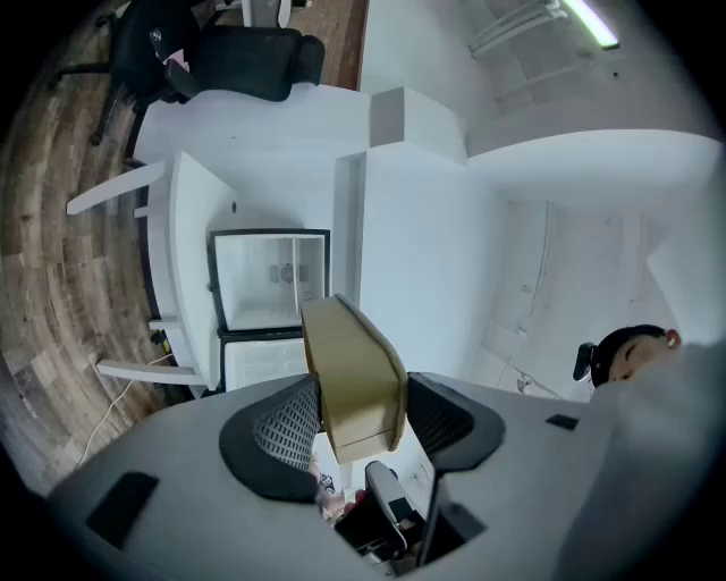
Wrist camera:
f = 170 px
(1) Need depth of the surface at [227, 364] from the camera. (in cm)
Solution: It's roughly 49 cm from the lens.
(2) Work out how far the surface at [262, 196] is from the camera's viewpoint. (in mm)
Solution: Roughly 824 mm from the viewpoint.
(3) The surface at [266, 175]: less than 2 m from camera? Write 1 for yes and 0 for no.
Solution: 1
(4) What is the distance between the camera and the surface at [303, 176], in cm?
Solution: Maybe 88 cm.
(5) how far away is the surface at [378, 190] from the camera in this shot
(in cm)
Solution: Approximately 92 cm.
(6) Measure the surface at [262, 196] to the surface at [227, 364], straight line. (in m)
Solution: My estimate is 0.87 m.
